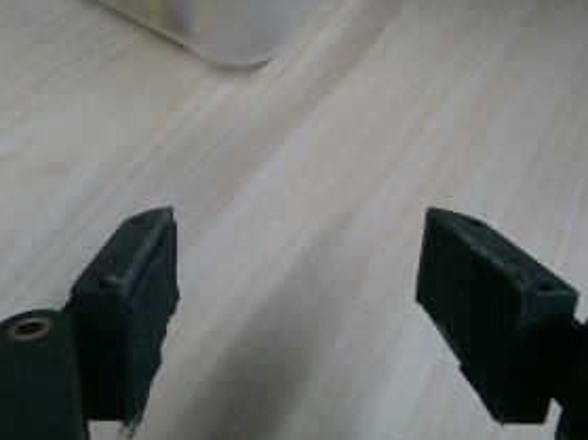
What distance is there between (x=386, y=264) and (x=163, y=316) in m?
0.090

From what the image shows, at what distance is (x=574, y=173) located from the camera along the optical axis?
0.191 m

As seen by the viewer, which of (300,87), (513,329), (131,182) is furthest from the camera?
(300,87)

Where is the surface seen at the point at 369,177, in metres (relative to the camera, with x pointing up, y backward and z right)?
(0.016, -0.171, 0.027)

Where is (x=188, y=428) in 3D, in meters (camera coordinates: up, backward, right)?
(-0.057, -0.122, -0.029)

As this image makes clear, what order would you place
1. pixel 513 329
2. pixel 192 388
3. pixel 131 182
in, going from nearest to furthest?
pixel 513 329
pixel 192 388
pixel 131 182

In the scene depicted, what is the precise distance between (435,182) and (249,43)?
8.6cm

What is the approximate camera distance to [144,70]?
0.569 ft

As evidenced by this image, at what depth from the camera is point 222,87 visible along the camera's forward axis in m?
0.177

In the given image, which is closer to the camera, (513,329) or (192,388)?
(513,329)

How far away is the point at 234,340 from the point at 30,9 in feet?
0.513

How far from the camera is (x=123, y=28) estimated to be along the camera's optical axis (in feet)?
0.592

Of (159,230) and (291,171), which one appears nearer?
(159,230)

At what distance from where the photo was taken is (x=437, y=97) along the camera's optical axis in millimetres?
196

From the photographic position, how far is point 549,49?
22.5cm

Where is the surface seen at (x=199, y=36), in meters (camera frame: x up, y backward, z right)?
(0.069, -0.169, -0.036)

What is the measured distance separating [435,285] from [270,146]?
0.091 meters

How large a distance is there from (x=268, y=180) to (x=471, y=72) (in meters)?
0.111

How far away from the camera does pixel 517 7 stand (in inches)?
9.28

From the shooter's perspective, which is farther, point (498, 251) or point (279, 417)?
point (279, 417)

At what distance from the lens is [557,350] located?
0.073 meters

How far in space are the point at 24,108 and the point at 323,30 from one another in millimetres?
127

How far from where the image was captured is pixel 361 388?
0.448ft
